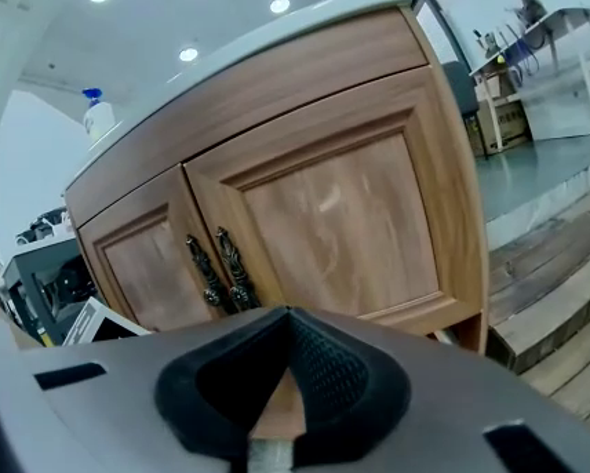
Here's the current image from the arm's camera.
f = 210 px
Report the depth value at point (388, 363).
0.057m

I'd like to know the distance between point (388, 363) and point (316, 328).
0.035m

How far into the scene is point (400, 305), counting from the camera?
0.221m

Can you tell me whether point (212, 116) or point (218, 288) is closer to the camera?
point (212, 116)

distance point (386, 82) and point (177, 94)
0.220m

